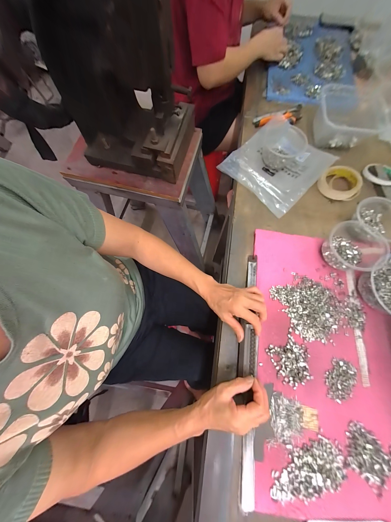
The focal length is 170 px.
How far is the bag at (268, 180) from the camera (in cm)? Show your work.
Opposite edges: (302, 131), (247, 189)
True span ≈ 22.7 cm
Span in the image = sqrt((302 - 247)^2 + (189 - 131)^2) = 80 px
Depth = focal length * true span / span in the image = 170 * 22.7 / 80 = 48.2 cm
